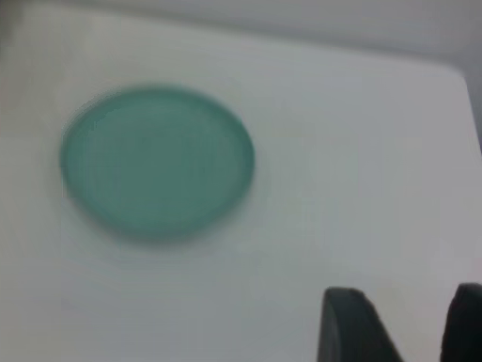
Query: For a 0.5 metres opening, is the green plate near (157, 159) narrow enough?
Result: Yes.
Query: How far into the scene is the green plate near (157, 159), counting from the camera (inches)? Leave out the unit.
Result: 24.1
